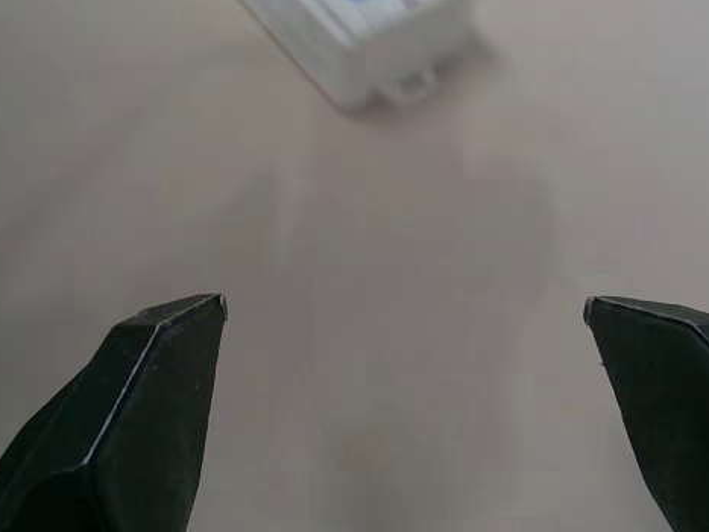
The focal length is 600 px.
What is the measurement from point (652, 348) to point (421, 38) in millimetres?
149

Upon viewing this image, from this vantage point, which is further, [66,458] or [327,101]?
[327,101]

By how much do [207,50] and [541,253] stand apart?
5.45 inches

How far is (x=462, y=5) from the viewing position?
0.203 m

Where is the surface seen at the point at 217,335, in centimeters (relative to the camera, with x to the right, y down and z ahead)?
(-2.2, 1.1, 9.9)

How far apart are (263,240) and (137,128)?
0.200 ft

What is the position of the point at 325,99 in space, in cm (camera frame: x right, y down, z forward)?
(-1.0, -5.8, 20.8)

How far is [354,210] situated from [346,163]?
0.019 metres

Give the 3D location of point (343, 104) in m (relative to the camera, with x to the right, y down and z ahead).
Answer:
(-0.004, -0.055, 0.204)

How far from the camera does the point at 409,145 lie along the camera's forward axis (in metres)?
0.202

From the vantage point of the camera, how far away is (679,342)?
0.078 meters

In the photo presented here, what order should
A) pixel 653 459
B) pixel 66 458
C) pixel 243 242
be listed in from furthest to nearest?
1. pixel 243 242
2. pixel 653 459
3. pixel 66 458

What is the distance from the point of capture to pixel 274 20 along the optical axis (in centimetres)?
21.2

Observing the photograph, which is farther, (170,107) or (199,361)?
(170,107)

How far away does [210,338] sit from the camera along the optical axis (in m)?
0.095

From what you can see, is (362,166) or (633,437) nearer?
(633,437)

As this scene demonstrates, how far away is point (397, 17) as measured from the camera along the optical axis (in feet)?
0.616

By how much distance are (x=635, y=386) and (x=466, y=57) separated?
0.167 meters

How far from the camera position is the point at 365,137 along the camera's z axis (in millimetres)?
202

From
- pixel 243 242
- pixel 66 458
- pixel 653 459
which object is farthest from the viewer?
pixel 243 242

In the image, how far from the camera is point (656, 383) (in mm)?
83

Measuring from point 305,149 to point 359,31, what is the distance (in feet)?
0.135

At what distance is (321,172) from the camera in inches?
7.65
